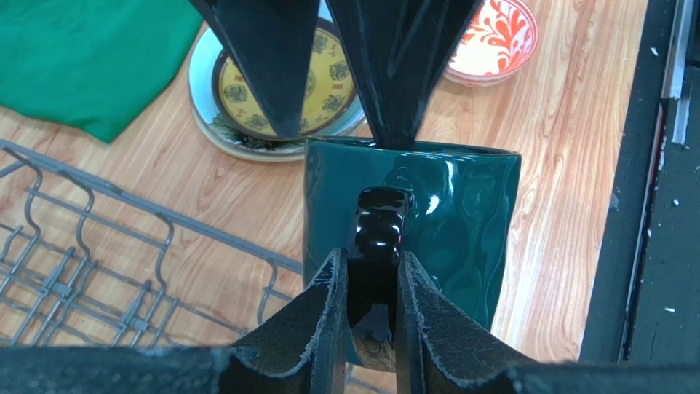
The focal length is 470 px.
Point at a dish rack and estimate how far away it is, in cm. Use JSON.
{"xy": [51, 261], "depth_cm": 44.8}
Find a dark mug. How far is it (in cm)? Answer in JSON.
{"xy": [423, 197], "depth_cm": 15.7}
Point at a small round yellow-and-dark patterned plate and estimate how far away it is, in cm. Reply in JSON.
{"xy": [329, 87], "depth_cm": 48.2}
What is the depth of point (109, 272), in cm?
43.9
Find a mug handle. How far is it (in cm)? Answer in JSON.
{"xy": [384, 203], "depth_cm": 14.3}
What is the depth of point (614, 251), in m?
0.442
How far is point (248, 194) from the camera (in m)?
0.470
